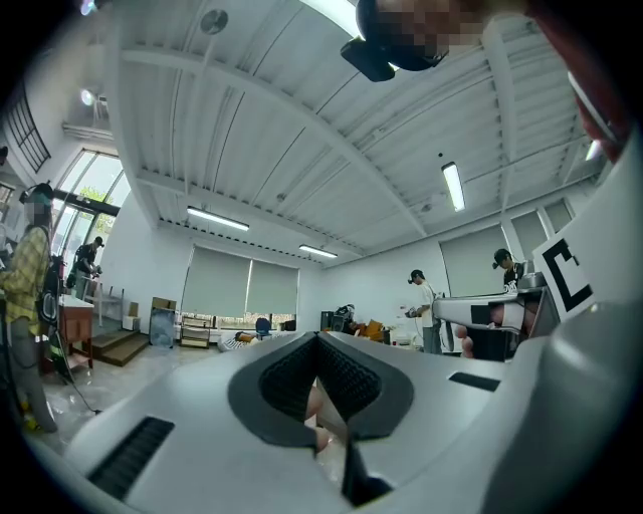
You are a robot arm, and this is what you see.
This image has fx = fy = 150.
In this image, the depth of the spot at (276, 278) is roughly 4.6 metres.
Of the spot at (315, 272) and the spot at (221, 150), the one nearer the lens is the spot at (221, 150).
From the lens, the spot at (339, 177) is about 1.9 metres away.
